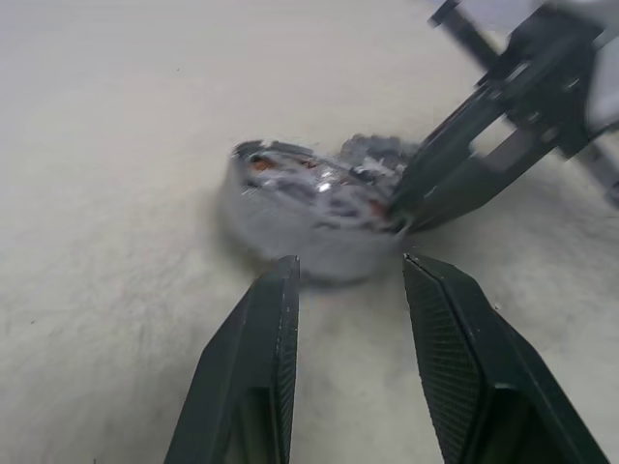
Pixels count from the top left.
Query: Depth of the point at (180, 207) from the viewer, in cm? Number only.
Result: 20.7
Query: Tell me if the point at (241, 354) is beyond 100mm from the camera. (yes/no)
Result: no
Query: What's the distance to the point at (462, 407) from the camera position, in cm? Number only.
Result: 6.6
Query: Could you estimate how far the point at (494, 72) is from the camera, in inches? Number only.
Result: 6.1
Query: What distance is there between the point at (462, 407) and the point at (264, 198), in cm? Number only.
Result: 11.8
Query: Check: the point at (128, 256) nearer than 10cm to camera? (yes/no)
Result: no
